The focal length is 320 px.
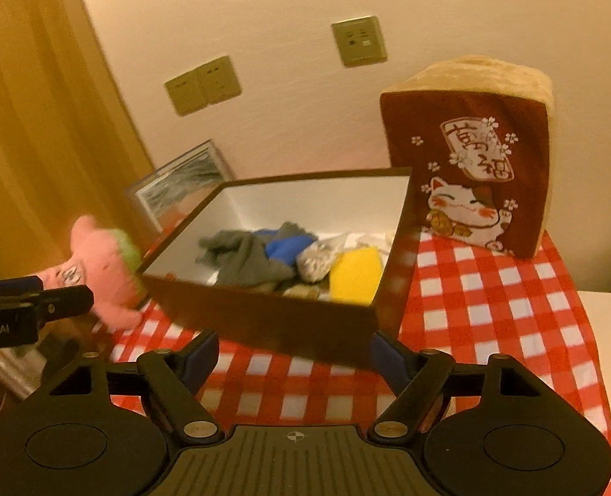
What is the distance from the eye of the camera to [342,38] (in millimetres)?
507

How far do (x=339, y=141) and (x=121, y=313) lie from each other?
21.01 inches

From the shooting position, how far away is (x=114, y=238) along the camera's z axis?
51.9cm

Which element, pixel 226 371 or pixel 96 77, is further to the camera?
pixel 96 77

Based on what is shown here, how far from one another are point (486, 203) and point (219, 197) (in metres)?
0.44

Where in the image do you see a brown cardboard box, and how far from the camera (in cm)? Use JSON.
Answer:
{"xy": [261, 313], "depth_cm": 33.5}

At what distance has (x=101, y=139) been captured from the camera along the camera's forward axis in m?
0.60

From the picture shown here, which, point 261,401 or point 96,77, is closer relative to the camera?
point 261,401

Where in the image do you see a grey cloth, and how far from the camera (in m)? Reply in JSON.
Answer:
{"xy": [244, 256], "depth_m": 0.449}

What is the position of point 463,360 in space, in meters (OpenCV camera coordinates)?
(0.175, 0.122, 0.311)

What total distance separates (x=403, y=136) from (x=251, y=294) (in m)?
0.29

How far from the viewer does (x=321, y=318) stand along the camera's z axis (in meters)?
0.30

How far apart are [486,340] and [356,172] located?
0.29 metres

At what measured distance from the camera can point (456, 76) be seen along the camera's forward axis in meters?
0.35

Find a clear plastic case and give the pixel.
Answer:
(183,183)

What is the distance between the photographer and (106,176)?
2.015 feet

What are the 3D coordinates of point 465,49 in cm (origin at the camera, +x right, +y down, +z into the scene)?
(29.6, -36.7, 46.4)

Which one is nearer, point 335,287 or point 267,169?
point 335,287

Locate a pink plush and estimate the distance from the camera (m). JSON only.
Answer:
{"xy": [100, 270], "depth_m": 0.468}

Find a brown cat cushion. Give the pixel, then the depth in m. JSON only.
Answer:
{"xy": [478, 161], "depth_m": 0.355}

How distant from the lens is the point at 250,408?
0.34 metres

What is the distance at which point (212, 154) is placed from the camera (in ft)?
2.21
